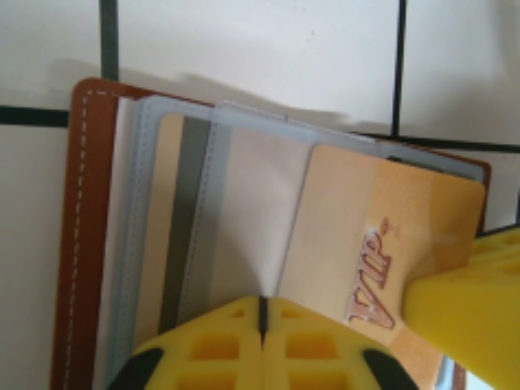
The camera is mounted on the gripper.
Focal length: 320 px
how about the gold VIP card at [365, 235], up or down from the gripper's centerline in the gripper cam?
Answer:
up
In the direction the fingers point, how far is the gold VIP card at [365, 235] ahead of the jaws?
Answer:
roughly 1.2 cm
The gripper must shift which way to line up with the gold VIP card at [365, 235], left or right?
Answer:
right
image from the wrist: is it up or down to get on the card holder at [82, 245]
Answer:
up
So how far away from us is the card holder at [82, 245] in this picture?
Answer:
roughly 7.3 cm
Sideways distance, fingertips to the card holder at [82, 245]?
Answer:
left by 4.2 cm
